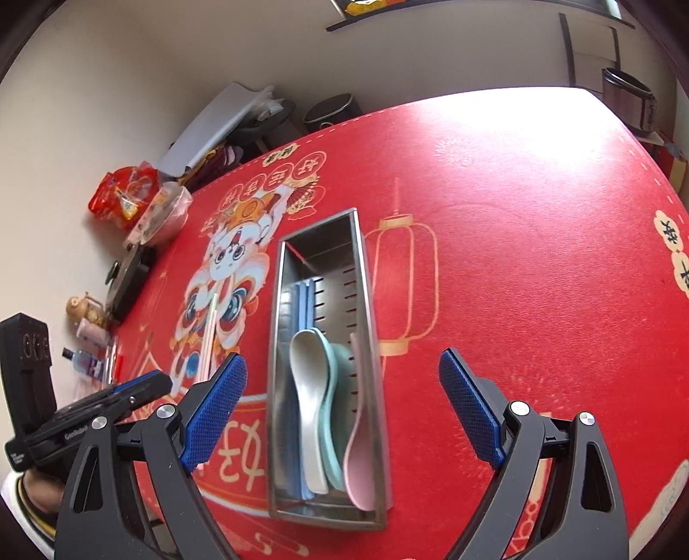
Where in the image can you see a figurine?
(84, 308)

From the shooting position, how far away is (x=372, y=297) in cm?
25.5

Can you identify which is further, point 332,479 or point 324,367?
point 324,367

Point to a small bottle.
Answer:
(86,362)

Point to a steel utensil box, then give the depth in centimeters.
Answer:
(362, 277), 22.1 centimeters

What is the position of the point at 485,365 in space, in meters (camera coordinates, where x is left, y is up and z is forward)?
(-0.112, -0.061, 0.177)

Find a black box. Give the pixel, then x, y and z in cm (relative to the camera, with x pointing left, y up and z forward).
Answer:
[129, 280], at (57.5, 1.7, 56.2)

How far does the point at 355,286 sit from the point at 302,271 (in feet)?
0.25

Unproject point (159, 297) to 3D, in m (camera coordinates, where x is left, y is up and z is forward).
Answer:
(0.406, -0.024, 0.501)

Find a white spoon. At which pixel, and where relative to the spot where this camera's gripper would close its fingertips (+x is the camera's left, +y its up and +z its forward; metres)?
[308, 387], offset (0.029, -0.052, 0.090)

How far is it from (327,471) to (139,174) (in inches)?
41.01

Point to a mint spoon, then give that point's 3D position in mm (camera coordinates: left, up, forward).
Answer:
(333,413), at (5, -111, 214)

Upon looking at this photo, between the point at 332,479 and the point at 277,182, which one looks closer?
the point at 332,479

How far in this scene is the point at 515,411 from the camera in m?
0.07

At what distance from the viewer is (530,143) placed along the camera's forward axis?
0.25 metres

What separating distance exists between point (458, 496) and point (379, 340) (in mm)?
152

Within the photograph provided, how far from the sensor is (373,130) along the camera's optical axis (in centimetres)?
41.4

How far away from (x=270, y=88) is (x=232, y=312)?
1126 mm

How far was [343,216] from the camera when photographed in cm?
27.2

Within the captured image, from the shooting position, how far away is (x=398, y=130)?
0.38m

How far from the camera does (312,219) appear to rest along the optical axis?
360 millimetres

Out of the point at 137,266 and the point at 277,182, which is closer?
the point at 277,182

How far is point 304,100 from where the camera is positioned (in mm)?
1051
